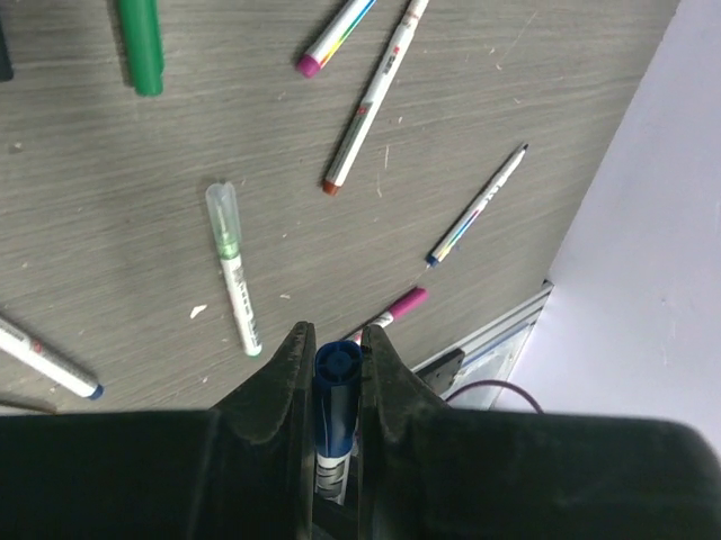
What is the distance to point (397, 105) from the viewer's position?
0.300 m

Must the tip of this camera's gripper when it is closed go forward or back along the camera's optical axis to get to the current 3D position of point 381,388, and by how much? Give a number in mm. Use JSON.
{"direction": "back", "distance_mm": 58}

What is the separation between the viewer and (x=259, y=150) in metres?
0.249

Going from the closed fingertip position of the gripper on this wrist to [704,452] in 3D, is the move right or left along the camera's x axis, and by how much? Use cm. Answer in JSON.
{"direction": "right", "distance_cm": 3.2}

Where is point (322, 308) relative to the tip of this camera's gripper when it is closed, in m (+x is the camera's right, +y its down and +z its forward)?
(-0.020, 0.010, 0.217)

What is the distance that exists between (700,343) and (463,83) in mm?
489

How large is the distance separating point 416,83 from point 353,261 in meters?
0.129

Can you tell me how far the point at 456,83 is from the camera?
32.7 centimetres

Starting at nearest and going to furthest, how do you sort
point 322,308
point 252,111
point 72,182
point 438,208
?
1. point 72,182
2. point 252,111
3. point 322,308
4. point 438,208

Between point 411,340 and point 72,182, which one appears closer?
point 72,182

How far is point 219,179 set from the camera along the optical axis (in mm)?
243

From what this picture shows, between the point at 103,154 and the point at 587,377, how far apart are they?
0.735 meters

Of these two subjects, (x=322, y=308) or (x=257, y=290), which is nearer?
(x=257, y=290)

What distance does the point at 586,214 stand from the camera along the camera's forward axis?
2.130 ft

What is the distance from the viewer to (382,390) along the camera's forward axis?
0.089 m

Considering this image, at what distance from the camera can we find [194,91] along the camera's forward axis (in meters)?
0.209

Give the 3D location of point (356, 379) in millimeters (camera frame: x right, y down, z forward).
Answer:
(-1, 25, 113)

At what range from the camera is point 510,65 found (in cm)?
35.7

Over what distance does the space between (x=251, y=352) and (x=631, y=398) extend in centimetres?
60.6

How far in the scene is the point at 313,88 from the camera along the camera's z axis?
252mm

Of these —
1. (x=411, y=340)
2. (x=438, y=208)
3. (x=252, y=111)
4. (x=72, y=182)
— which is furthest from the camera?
(x=411, y=340)

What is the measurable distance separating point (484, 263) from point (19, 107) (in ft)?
1.438

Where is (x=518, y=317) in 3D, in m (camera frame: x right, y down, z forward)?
(0.224, 0.068, 0.700)

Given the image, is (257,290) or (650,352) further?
(650,352)

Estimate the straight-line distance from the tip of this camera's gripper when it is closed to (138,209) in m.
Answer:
0.128

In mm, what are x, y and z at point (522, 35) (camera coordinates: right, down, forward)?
(113, -165, 345)

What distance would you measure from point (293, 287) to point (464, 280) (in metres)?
0.238
